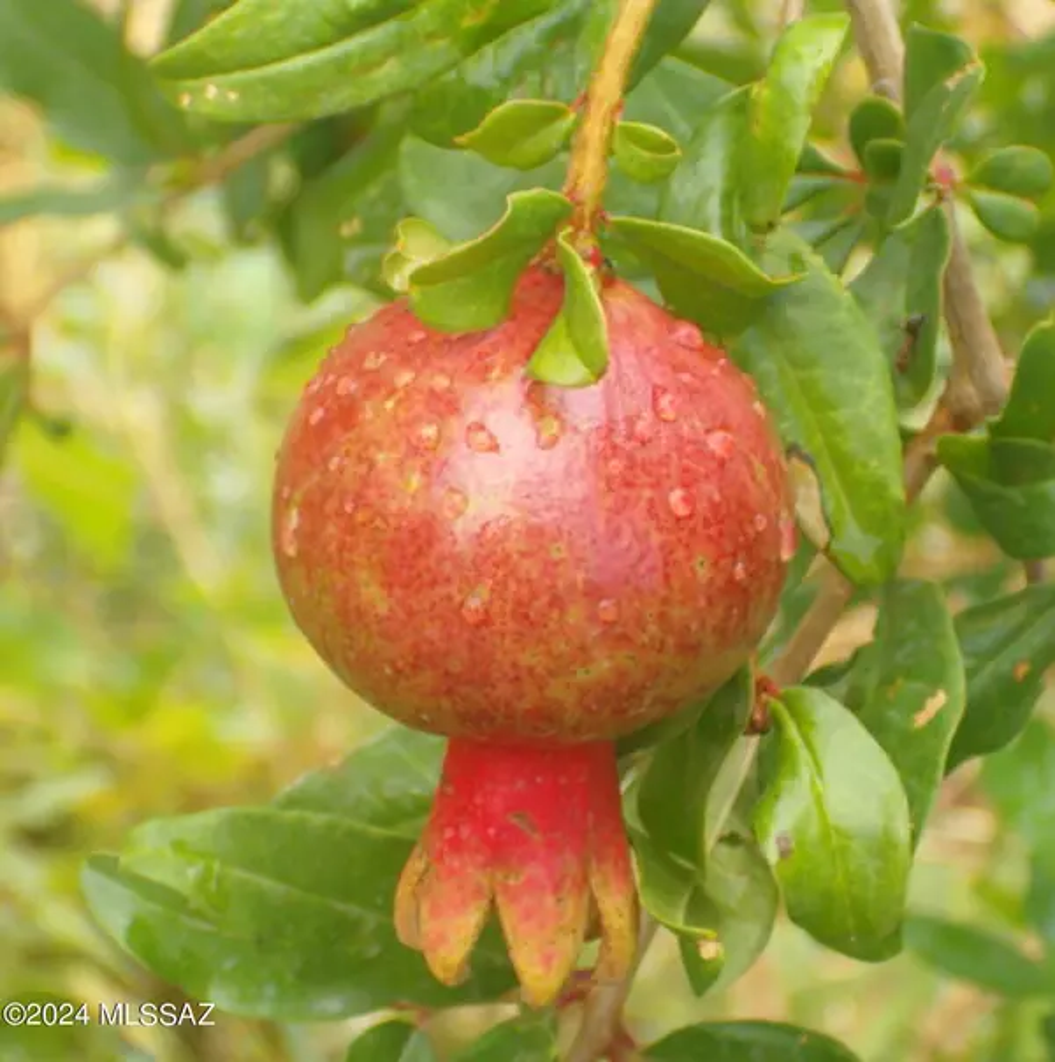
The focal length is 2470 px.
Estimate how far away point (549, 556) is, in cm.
26.9
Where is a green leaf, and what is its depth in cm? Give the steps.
Pixel: (291, 894)
Endpoints: (97, 918), (494, 939)
Size in the image = sqrt((494 - 97)^2 + (939 - 918)^2) = 398 px
True size: about 5.6 cm
Distance = focal length * true size / size in the image = 2470 * 5.6 / 398 = 34.8 cm
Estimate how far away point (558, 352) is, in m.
0.270
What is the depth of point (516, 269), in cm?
27.9
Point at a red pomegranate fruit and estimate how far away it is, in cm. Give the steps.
Pixel: (531, 593)
Endpoints: (526, 999), (537, 266)
Size in the image = sqrt((537 - 526)^2 + (999 - 266)^2) = 733 px
True size: about 8.2 cm
Distance = focal length * true size / size in the image = 2470 * 8.2 / 733 = 27.6 cm
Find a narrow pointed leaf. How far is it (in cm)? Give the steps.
Pixel: (834, 407)
Endpoints: (781, 234), (883, 579)
Size in the image = sqrt((883 - 781)^2 + (579 - 234)^2) = 360 px
True size: about 4.4 cm
Distance = focal length * true size / size in the image = 2470 * 4.4 / 360 = 30.2 cm
